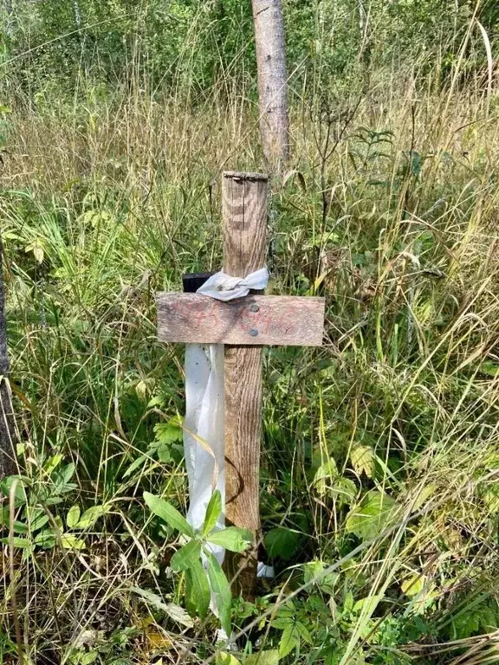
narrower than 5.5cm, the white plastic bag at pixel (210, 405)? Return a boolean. false
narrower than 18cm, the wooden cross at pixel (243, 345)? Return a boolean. false
